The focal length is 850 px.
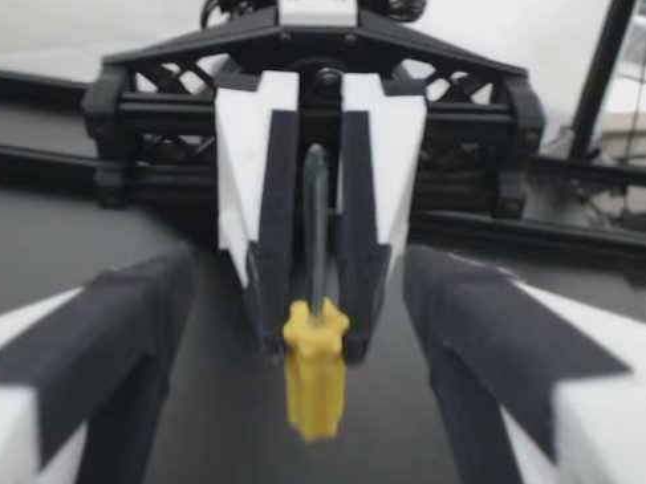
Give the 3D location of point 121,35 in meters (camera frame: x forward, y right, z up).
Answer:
(0.869, -0.208, 0.214)

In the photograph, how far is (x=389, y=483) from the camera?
1.469ft

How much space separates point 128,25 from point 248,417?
53.0 centimetres

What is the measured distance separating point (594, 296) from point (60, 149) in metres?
0.45

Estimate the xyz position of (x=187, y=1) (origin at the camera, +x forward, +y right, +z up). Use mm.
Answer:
(865, -139, 248)

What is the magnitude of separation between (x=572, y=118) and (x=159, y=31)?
43.3 centimetres

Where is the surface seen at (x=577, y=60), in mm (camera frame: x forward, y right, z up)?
(847, 255, 182)

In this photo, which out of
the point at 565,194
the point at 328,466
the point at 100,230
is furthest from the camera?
the point at 565,194

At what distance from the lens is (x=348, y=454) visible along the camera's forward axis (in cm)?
46.2

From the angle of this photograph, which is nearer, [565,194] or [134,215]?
[134,215]

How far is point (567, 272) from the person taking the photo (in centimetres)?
67.2

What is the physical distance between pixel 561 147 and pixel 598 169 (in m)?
0.04

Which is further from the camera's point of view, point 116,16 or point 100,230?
point 116,16

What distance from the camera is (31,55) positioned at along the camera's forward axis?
867 mm

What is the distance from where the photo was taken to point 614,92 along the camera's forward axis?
3.483ft

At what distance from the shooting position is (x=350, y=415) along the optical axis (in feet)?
1.60

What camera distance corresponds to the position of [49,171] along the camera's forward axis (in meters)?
0.67

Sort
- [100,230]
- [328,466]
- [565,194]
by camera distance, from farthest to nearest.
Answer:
[565,194], [100,230], [328,466]

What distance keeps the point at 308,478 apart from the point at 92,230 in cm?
26.5

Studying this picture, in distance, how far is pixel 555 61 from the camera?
0.85 meters

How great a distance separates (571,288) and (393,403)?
217 millimetres

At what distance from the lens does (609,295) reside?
65.2 cm
